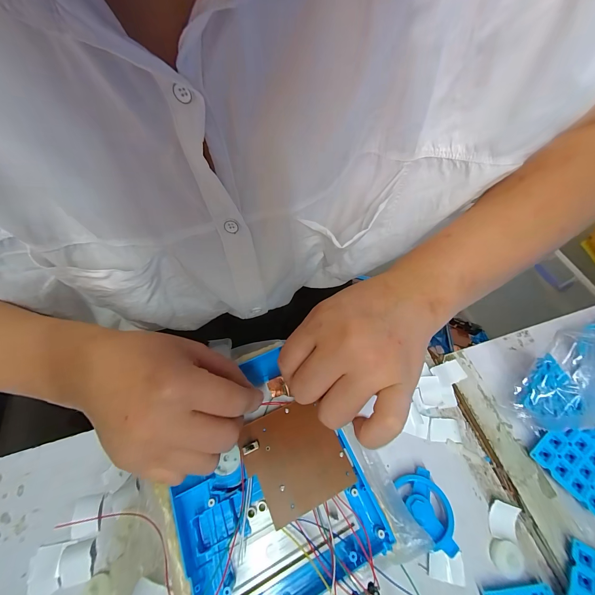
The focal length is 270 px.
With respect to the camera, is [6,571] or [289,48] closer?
[289,48]

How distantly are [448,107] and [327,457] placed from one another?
0.284 metres

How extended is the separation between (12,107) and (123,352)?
0.141m

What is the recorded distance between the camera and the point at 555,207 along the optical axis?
0.639ft

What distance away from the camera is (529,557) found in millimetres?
217

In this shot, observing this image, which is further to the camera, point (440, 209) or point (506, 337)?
point (506, 337)

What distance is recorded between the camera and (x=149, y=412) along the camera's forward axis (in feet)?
0.512

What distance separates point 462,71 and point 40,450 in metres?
0.458

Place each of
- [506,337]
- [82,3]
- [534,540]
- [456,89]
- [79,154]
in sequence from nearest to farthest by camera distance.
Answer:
[82,3], [79,154], [456,89], [534,540], [506,337]

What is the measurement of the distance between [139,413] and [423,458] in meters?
0.240

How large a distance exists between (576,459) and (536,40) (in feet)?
1.038

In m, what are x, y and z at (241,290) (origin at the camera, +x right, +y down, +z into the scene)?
(-0.050, -0.006, 0.241)

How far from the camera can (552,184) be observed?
202mm

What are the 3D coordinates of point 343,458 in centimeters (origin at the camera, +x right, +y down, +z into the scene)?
(3.6, 12.8, 21.6)

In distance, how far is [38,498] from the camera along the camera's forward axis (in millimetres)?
229

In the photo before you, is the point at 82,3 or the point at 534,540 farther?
the point at 534,540

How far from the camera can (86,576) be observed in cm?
20.5

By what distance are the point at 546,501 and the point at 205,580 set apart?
0.891ft

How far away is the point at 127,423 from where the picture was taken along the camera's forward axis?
15.7 centimetres

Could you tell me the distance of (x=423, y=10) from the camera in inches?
6.26

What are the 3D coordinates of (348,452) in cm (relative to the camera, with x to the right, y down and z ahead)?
(4.1, 12.3, 21.7)

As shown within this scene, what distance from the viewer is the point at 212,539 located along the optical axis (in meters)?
0.194

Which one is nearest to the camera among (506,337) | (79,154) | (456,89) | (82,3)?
(82,3)
